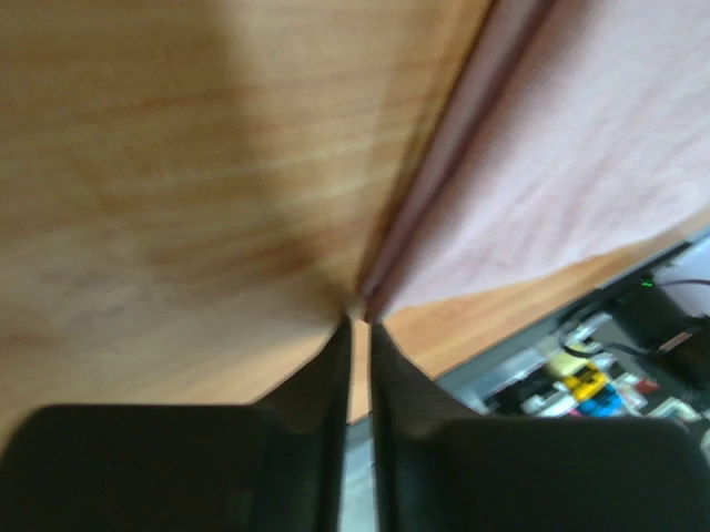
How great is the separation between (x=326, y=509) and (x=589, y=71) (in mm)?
91

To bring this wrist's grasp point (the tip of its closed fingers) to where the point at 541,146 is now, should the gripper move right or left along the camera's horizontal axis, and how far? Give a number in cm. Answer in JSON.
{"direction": "right", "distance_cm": 4.2}

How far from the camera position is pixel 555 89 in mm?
83

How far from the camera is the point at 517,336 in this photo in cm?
41.3

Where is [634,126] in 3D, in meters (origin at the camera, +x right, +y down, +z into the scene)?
(0.073, -0.038, 0.115)

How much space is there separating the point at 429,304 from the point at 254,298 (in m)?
0.10

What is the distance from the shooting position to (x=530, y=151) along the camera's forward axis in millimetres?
98

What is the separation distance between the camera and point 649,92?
10.4 centimetres

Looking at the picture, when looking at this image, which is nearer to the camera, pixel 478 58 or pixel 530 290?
pixel 478 58

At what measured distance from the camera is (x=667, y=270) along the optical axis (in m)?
0.52

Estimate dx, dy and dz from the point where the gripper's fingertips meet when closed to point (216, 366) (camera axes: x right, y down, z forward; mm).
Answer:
(-41, 8, -23)

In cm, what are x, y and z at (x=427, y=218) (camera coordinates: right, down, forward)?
(1.6, -1.2, 10.6)

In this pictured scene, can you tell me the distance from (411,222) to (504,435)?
7.9cm

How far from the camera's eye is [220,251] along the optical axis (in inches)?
3.30

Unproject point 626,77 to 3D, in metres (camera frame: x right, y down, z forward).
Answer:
(0.057, -0.041, 0.092)

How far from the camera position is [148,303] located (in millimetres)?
85

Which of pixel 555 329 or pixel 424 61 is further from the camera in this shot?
pixel 555 329

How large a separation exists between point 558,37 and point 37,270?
9.2 cm

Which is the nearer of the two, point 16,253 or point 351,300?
point 16,253

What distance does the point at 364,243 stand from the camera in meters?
0.11

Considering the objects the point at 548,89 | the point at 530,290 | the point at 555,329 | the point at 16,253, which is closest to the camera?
the point at 16,253

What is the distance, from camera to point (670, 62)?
0.10m

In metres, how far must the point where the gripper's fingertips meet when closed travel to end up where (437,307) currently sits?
0.06

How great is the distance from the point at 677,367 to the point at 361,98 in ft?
1.61

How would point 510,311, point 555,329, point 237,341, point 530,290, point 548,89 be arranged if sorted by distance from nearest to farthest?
1. point 548,89
2. point 237,341
3. point 530,290
4. point 510,311
5. point 555,329

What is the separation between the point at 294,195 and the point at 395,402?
0.04 m

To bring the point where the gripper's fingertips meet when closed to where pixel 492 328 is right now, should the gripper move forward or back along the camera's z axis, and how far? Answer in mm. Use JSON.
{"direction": "forward", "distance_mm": 165}
